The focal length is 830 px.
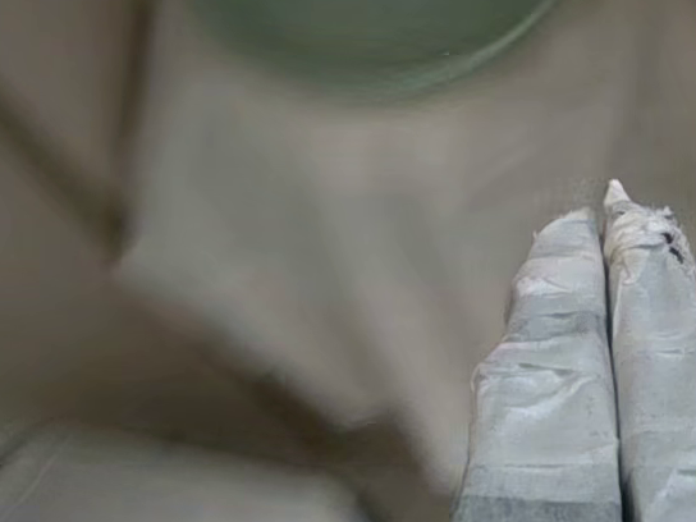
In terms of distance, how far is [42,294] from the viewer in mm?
559

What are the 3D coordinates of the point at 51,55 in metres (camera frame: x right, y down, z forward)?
(-0.132, -0.094, 0.415)

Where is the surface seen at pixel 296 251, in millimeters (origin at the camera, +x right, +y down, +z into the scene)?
(-25, -5, 448)

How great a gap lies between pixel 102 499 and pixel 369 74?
388 mm

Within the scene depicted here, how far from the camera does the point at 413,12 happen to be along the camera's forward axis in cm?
40.9

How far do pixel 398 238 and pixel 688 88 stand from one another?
0.158 metres

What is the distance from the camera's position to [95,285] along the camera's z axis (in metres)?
0.524

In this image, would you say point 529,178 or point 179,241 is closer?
point 529,178

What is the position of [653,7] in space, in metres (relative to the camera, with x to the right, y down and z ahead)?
(0.142, -0.120, 0.367)

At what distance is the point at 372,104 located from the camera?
38.3 centimetres

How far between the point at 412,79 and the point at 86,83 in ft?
0.536

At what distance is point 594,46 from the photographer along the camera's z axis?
37.0 centimetres

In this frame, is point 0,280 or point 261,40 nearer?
point 261,40

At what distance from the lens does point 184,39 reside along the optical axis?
1.408 ft

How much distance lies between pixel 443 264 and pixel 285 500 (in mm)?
249

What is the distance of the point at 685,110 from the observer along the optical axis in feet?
1.177

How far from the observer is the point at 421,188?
1.296ft

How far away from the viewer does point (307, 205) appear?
0.423m

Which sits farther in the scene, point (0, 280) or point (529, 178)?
point (0, 280)

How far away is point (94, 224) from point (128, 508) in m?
0.250

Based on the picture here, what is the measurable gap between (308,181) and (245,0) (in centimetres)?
9.8
